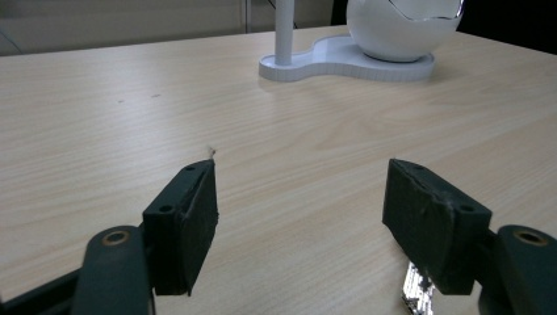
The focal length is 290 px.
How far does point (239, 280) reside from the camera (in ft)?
0.454

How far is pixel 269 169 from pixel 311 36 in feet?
1.384

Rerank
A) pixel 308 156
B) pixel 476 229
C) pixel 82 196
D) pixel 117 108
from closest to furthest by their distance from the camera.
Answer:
1. pixel 476 229
2. pixel 82 196
3. pixel 308 156
4. pixel 117 108

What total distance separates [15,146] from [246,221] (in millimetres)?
206

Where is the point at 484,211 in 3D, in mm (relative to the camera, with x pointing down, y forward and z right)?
(12, 64, 47)

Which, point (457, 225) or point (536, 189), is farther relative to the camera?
point (536, 189)

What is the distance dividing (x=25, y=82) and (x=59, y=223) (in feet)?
0.938

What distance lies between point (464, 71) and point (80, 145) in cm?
50.2

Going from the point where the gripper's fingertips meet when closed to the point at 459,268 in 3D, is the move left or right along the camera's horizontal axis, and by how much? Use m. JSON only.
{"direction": "right", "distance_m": 0.034}

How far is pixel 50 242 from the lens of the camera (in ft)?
0.500

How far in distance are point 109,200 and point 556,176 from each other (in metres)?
0.324

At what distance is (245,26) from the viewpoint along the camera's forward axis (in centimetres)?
144.3

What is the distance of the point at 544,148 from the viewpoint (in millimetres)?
253

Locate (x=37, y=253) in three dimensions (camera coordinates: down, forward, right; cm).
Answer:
(5.0, 14.7, -12.5)

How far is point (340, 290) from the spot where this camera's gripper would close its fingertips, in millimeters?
63

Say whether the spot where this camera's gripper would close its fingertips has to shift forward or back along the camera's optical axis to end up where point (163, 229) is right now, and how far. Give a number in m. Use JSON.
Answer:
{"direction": "back", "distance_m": 0.049}

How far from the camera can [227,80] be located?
1.172 ft

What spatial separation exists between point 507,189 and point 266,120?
19.9 centimetres

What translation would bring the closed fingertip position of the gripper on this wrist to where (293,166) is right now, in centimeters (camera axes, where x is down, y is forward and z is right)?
(-0.1, 10.2, 0.2)

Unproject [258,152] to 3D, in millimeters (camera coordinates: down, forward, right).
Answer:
(-4, 229, -16)

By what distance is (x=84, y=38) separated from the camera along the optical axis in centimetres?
118.3

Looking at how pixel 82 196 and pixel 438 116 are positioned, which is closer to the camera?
pixel 82 196

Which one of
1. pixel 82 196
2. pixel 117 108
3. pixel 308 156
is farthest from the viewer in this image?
pixel 117 108

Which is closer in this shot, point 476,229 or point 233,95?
point 476,229

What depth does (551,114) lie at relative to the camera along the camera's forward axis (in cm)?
31.4

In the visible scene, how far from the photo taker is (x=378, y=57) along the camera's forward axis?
1.259ft

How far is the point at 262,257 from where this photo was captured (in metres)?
0.149
